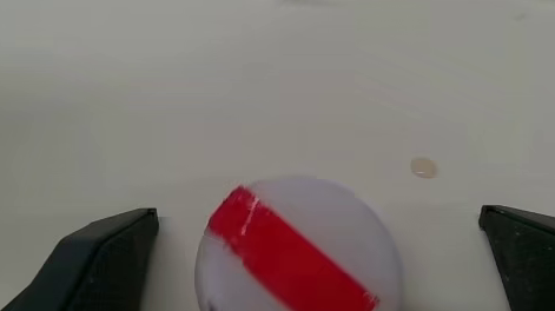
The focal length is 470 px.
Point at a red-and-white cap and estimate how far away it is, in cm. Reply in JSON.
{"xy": [299, 280], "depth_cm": 8.0}
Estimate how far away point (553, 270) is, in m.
0.076
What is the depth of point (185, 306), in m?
0.093
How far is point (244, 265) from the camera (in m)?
0.082
